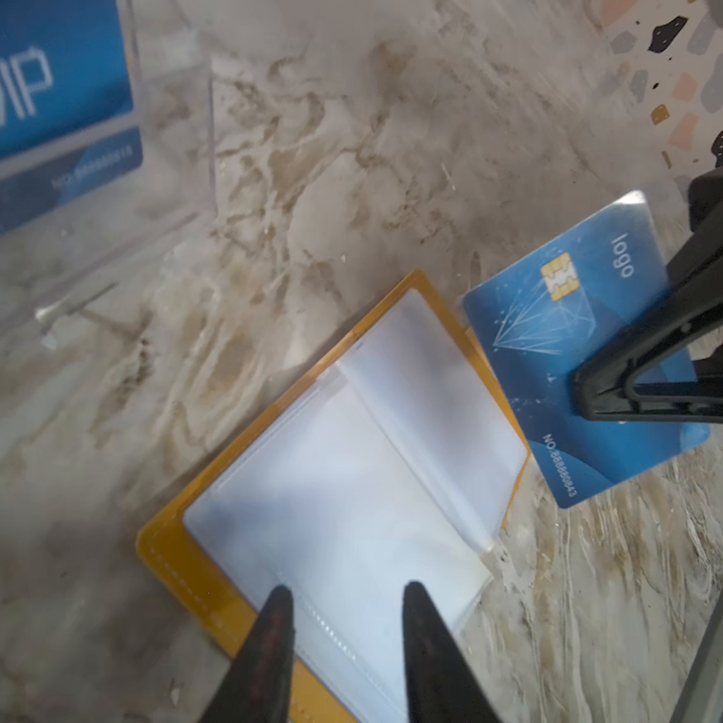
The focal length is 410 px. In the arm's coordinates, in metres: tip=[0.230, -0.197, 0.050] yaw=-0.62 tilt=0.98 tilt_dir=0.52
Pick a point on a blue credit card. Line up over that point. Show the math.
Blue credit card: pixel (558, 350)
Where the gripper would land: (274, 602)
Offset right in the image ≈ 0.056 m
Offset up in the image ≈ 0.065 m
Image right, in the arm's axes = (cos(yaw), sin(yaw)) = (cos(-0.62), sin(-0.62)) = (0.814, -0.581)
Image up, in the arm's axes = (-sin(yaw), cos(yaw)) = (0.581, 0.814)
Move = offset right * image right + offset up * image up = 0.056 * (0.814, -0.581) + 0.065 * (0.581, 0.814) = (0.083, 0.020) m
Goal = tip + move = (0.230, -0.197) + (0.083, 0.020) = (0.313, -0.177) m
Length of the move = sqrt(0.083^2 + 0.020^2) = 0.085 m
Lined up already (within 0.02 m)? 0.085 >= 0.02, so no
